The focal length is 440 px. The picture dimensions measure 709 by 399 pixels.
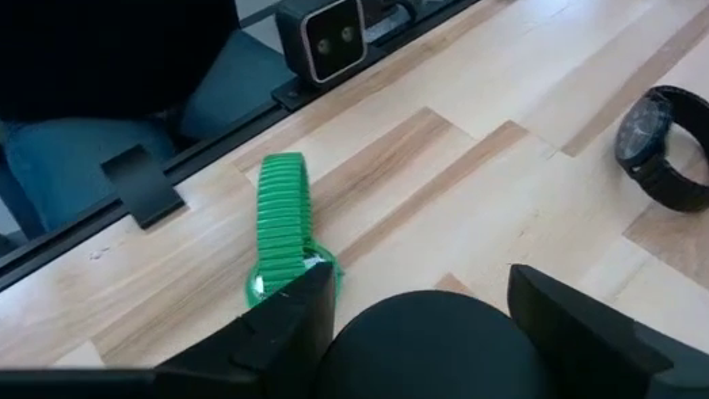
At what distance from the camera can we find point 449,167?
0.785ft

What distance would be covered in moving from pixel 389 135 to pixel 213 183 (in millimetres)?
103

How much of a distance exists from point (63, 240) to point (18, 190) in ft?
1.64

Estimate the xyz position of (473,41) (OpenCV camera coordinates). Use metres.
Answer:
(0.084, -0.111, 0.307)

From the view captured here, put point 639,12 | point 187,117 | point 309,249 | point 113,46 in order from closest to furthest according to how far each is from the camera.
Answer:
1. point 309,249
2. point 639,12
3. point 113,46
4. point 187,117

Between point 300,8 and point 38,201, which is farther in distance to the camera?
point 38,201

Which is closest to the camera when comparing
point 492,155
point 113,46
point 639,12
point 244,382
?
point 244,382

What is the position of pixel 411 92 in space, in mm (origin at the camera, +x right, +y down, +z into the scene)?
(37, -67, 280)

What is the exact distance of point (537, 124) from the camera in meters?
0.25

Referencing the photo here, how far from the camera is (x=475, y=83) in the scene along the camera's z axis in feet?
0.92

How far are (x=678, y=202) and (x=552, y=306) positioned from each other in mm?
169

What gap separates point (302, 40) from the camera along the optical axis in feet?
0.83

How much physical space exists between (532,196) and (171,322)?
18.3 centimetres

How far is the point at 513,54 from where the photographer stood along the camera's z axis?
293 mm

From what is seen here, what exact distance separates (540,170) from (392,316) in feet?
0.58

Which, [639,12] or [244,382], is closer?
[244,382]

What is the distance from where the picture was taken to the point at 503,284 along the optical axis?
0.639ft

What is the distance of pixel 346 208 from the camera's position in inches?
9.07

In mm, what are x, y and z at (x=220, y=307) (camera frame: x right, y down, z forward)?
(-61, 49, 204)

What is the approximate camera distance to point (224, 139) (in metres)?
0.27

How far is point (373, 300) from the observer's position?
0.20 metres

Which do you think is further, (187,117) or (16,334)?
(187,117)

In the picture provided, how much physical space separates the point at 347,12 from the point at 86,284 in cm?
20.1
